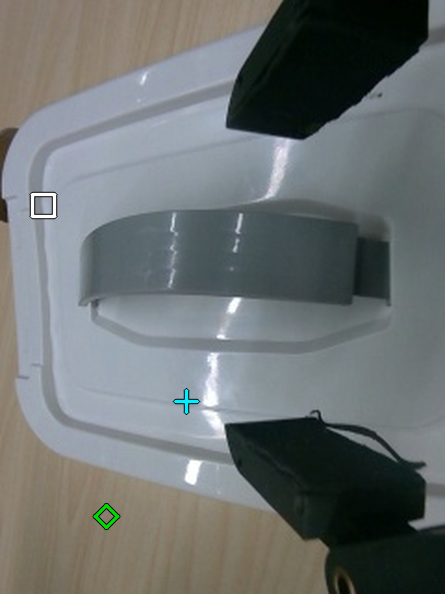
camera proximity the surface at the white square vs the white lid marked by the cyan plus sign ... the white lid marked by the cyan plus sign
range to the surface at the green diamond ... 0.203 m
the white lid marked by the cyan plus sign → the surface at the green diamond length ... 0.086 m
